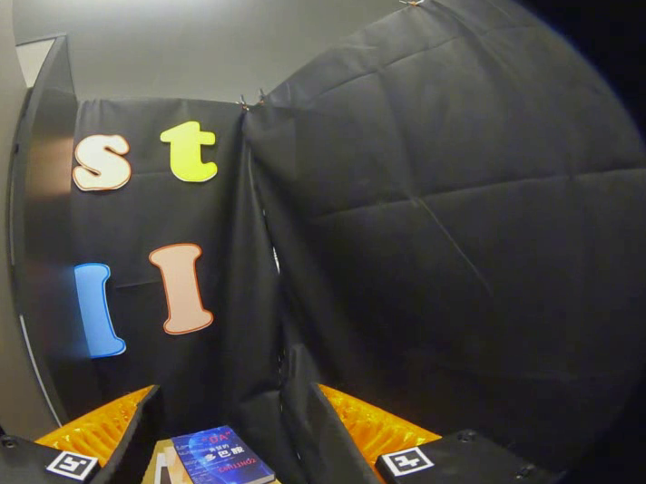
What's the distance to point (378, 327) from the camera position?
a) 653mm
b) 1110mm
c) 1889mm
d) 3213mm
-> a) 653mm
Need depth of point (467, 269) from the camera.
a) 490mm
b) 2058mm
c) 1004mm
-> a) 490mm
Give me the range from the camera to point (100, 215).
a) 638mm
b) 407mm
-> a) 638mm
